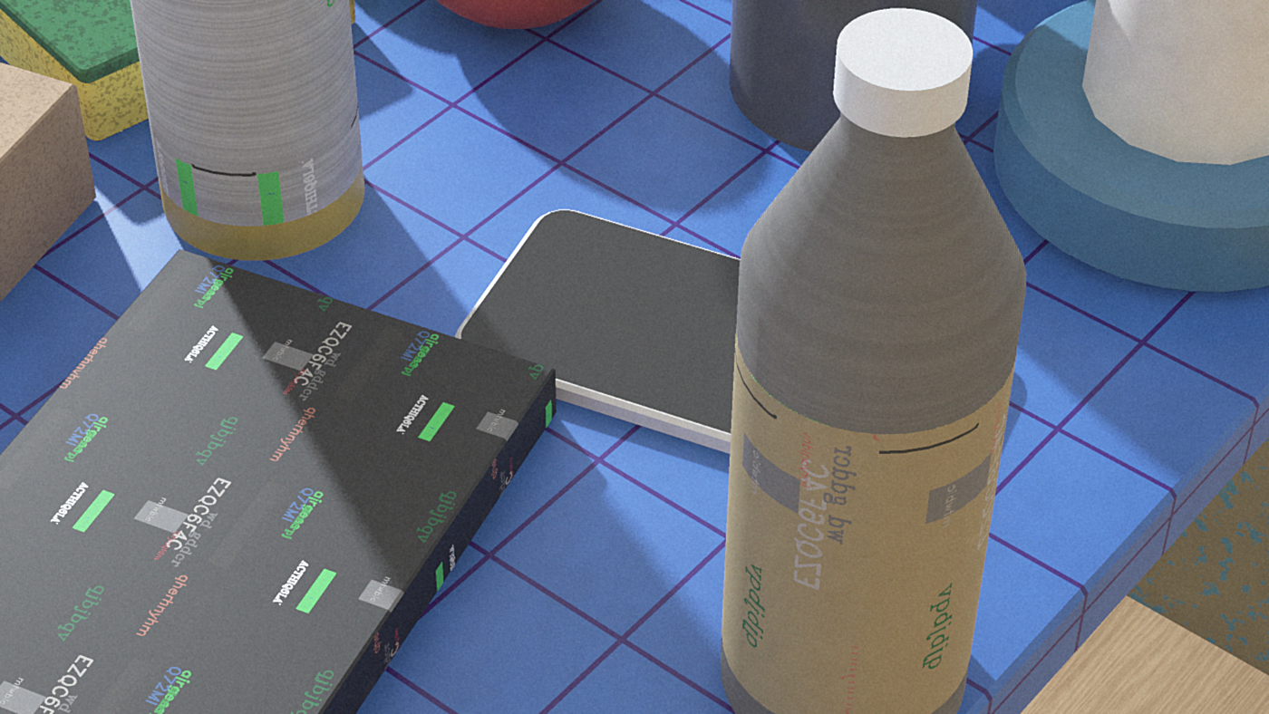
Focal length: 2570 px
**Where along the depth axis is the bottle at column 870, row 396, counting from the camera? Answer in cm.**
60 cm.

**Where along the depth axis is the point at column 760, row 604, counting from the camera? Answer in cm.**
67 cm.

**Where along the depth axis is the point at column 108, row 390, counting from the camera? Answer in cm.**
77 cm.

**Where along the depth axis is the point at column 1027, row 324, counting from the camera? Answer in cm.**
82 cm.

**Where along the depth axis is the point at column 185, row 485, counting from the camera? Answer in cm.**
74 cm.

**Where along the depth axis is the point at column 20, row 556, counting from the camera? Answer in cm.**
72 cm.

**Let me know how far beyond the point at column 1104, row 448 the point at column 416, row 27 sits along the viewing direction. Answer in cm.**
15 cm.

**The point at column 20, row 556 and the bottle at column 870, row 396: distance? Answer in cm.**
26 cm.

